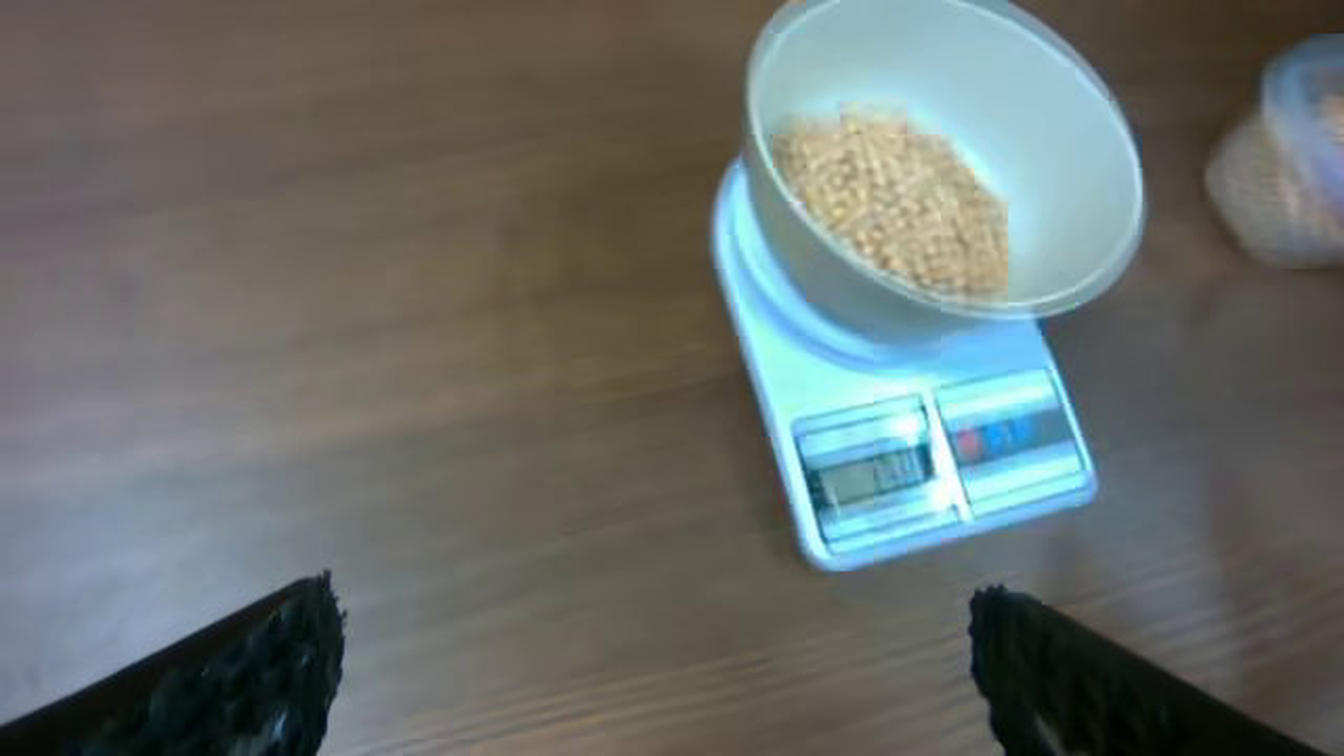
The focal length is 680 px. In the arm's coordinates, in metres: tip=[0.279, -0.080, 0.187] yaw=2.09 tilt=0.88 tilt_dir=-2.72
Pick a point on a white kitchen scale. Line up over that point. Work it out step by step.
White kitchen scale: at (927, 439)
Going straight down, the gripper lands at: (612, 659)
Error right in the picture ≈ 0.138 m
Error up in the picture ≈ 0.094 m
Picture right, in the arm's axes = (cos(yaw), sin(yaw)) = (cos(2.09), sin(2.09)) = (-0.496, 0.868)
Picture up, in the arm's axes = (-sin(yaw), cos(yaw)) = (-0.868, -0.496)
Move = error right × picture right + error up × picture up = 0.138 × (-0.496, 0.868) + 0.094 × (-0.868, -0.496) = (-0.150, 0.073) m
Target = tip + move = (0.279, -0.080) + (-0.150, 0.073) = (0.129, -0.007) m
Distance to move = √((-0.150)² + 0.073²) = 0.167 m
Already lined up (within 0.02 m)? 0.167 ≥ 0.02, so no
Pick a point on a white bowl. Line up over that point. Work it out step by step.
White bowl: at (958, 61)
Going straight down, the gripper lands at: (612, 659)
Error right in the picture ≈ 0.149 m
Error up in the picture ≈ 0.264 m
Picture right, in the arm's axes = (cos(yaw), sin(yaw)) = (cos(2.09), sin(2.09)) = (-0.496, 0.868)
Picture up, in the arm's axes = (-sin(yaw), cos(yaw)) = (-0.868, -0.496)
Move = error right × picture right + error up × picture up = 0.149 × (-0.496, 0.868) + 0.264 × (-0.868, -0.496) = (-0.303, -0.002) m
Target = tip + move = (0.279, -0.080) + (-0.303, -0.002) = (-0.024, -0.082) m
Distance to move = √((-0.303)² + (-0.002)²) = 0.303 m
Already lined up (within 0.02 m)? 0.303 ≥ 0.02, so no
